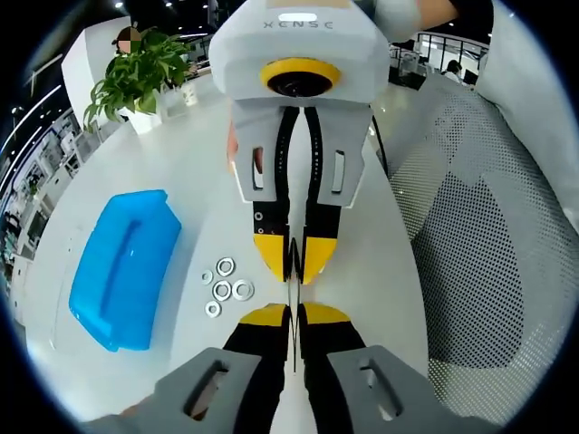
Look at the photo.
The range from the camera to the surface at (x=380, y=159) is 26.5 cm.
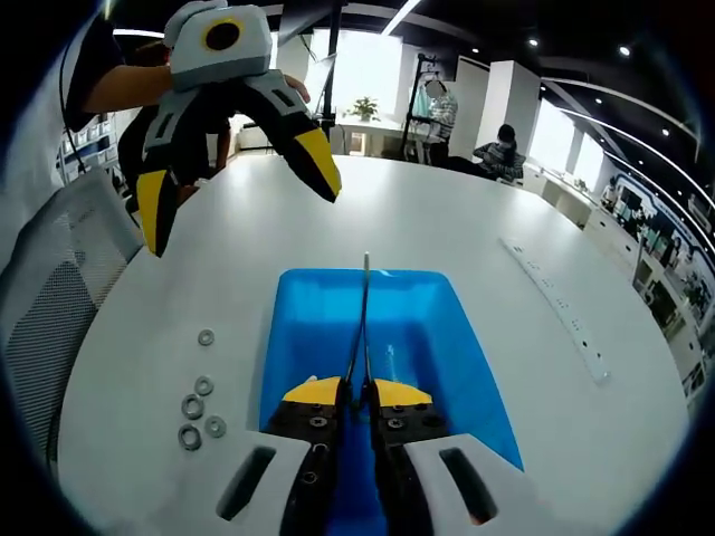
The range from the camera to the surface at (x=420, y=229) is 34.1 cm.
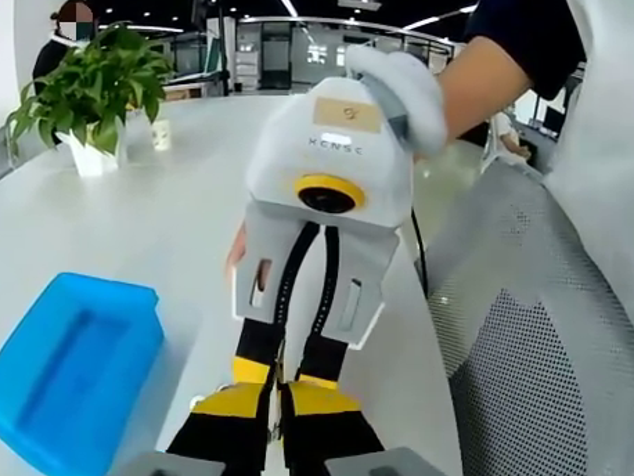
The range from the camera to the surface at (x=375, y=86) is 10.8 cm.
